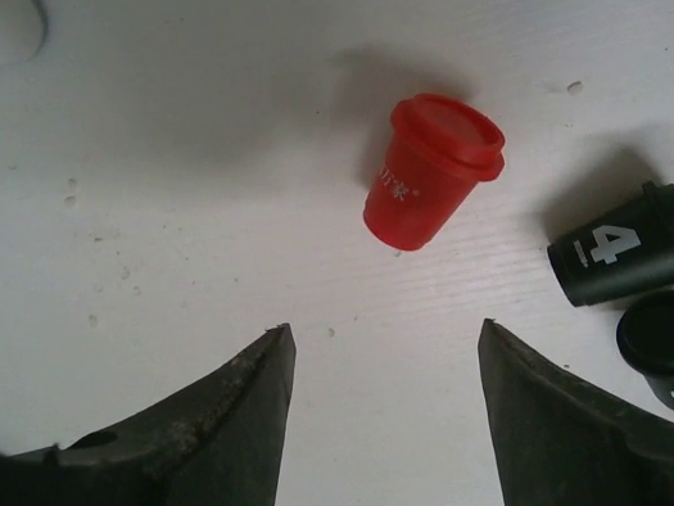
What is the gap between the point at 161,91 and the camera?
163 millimetres

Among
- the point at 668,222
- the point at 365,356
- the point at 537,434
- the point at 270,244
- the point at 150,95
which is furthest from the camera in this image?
the point at 365,356

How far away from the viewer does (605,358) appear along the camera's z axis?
200 mm

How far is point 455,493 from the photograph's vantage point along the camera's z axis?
0.25 m

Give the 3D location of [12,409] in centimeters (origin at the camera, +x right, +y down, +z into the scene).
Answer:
(-15.6, 7.5, 24.4)

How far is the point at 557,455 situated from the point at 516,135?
0.11 meters

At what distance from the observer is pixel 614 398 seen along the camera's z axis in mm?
84

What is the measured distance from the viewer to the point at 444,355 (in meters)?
0.21

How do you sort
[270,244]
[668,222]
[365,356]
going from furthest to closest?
[365,356]
[270,244]
[668,222]

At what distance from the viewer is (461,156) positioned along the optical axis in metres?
0.13

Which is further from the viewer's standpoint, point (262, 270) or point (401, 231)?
point (262, 270)

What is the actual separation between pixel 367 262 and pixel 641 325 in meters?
0.10

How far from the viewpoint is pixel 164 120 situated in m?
0.17

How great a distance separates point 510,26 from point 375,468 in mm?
200

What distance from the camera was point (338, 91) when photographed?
0.16 m

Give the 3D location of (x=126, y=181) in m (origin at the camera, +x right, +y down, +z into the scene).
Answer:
(-0.075, -0.025, 0.180)

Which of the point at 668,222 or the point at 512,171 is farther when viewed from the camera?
the point at 512,171

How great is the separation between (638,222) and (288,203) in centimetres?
11.3

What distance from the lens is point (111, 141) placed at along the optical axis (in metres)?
0.17

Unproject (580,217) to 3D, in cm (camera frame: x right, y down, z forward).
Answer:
(8.5, -1.2, 17.2)

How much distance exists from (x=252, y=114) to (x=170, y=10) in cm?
3.8

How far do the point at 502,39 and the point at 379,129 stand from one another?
0.149 ft

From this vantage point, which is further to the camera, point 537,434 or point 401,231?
point 401,231
